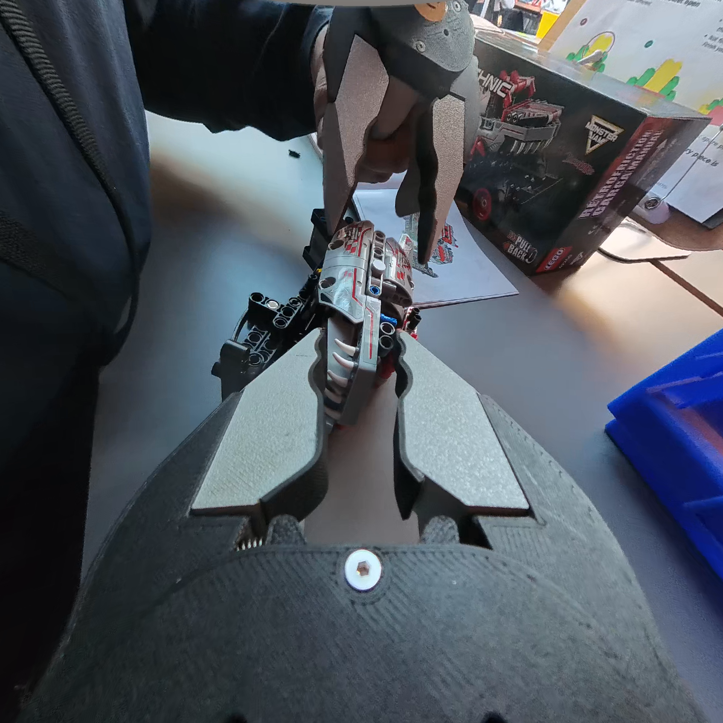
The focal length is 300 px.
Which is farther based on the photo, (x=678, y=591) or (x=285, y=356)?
(x=678, y=591)

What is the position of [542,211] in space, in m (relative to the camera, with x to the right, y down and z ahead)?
(0.173, -0.143, 0.290)

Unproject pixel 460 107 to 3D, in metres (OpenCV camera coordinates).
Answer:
(0.062, -0.158, 0.189)

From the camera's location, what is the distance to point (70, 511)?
5.72 inches

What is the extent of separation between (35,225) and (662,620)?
0.350 m

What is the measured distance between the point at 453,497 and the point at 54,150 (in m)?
0.214

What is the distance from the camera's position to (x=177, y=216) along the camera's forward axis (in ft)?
0.944

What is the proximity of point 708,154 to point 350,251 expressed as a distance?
374mm

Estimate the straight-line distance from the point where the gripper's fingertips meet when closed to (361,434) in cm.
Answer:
7.0

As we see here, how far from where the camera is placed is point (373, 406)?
201mm

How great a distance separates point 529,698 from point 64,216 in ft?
0.729

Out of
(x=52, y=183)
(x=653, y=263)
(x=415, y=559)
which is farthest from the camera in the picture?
(x=653, y=263)

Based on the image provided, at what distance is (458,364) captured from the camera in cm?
23.5

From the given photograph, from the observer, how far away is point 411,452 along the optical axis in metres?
0.075

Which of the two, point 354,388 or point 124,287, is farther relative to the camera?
point 124,287

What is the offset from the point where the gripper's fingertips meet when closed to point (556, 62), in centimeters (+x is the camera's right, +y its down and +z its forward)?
(18.3, -26.6, 13.2)

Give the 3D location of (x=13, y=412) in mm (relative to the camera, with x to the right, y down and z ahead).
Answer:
(-146, 21, 127)

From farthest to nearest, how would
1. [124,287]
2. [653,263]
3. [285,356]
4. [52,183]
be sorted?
[653,263]
[124,287]
[52,183]
[285,356]

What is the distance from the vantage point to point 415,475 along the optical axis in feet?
0.229

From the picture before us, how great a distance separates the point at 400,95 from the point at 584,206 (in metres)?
0.184

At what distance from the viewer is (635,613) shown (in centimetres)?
4.8

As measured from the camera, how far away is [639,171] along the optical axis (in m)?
0.255

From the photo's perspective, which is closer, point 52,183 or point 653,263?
point 52,183

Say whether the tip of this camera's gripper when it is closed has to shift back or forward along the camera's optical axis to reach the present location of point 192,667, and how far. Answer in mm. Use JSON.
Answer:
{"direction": "back", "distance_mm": 113}

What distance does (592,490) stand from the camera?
0.628 feet

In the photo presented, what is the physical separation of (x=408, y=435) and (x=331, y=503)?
105mm

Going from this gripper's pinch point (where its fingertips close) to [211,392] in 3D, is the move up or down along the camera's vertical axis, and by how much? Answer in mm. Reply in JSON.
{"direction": "down", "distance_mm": 34}
